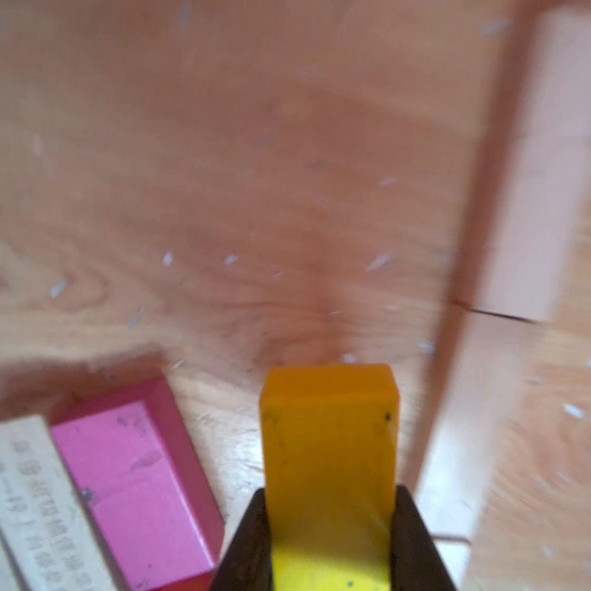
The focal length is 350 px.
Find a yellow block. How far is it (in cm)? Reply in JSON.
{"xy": [327, 409], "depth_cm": 7.3}
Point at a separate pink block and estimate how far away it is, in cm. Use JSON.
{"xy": [123, 443], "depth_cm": 10.4}
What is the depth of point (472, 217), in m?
0.11
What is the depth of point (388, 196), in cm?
11.0
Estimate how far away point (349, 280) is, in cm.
11.4
